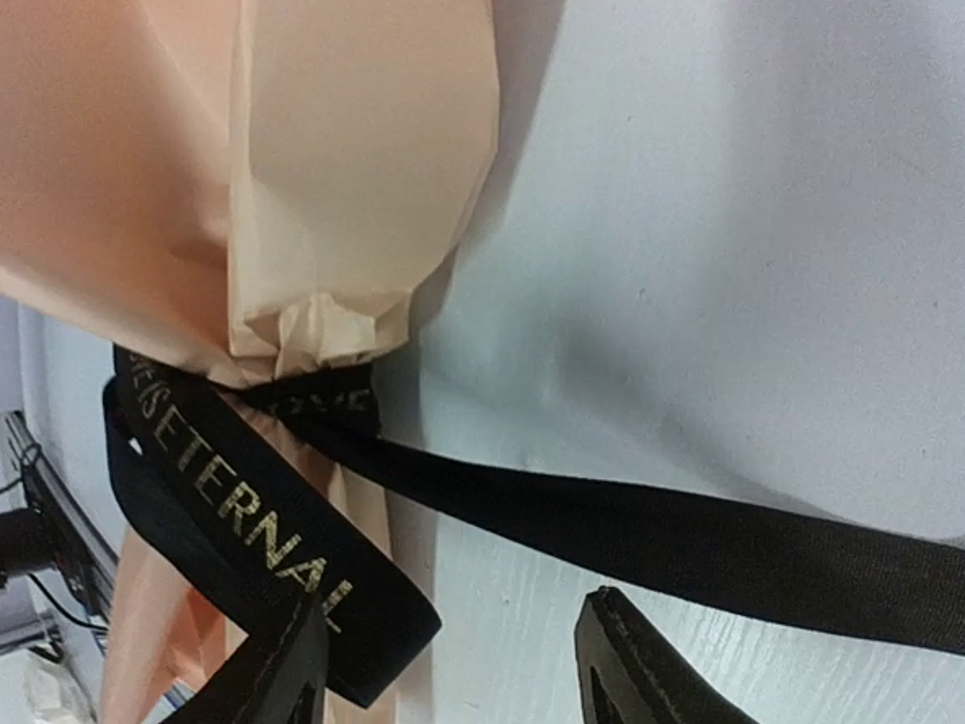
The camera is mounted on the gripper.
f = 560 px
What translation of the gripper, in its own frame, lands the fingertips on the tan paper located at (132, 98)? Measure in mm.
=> 74 mm left / 88 mm up / 57 mm forward
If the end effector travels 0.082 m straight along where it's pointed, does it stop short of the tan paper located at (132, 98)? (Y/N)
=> N
